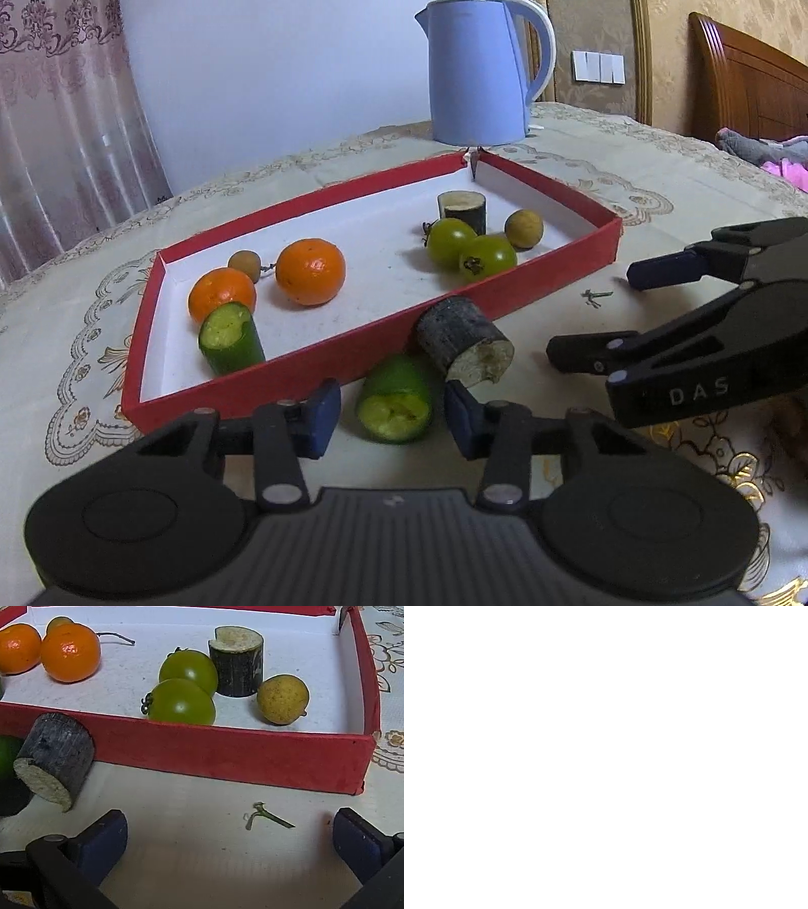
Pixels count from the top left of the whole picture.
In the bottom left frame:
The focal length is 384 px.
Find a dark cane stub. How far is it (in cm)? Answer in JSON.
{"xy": [236, 662], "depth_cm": 23.1}
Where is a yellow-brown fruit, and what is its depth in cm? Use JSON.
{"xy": [281, 699], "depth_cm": 20.8}
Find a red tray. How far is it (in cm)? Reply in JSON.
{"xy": [235, 752], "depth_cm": 17.0}
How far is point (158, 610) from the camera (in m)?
0.34
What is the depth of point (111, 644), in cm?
30.9
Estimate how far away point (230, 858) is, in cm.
15.2
